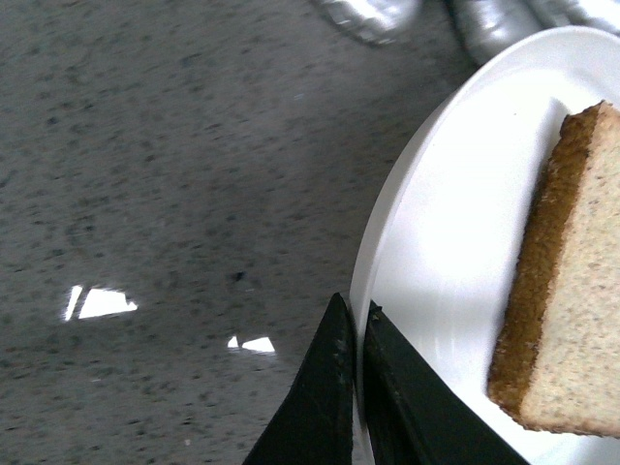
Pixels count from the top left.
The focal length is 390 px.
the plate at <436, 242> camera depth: 118 mm
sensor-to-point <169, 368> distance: 130 mm
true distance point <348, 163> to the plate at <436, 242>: 48 mm
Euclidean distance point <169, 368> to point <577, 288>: 138 mm
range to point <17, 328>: 116 mm
